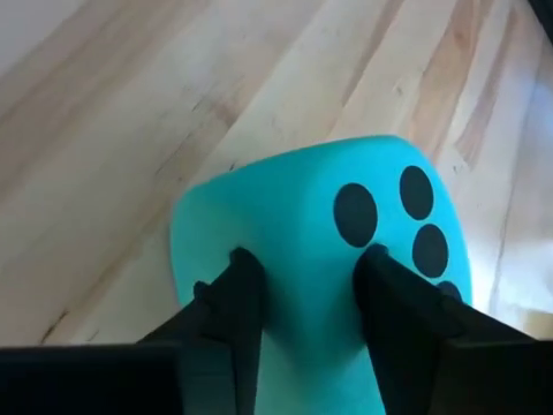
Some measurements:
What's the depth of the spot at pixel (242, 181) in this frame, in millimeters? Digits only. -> 97
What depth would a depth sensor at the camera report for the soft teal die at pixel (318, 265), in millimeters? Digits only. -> 89
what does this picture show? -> a rounded teal block with black dots, like a big soft die, sits on a light wooden surface with dark gripper fingers right over it.
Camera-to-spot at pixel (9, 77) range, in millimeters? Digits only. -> 97
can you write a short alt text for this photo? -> dark gripper fingers at a teal, black-spotted die on pale wood.
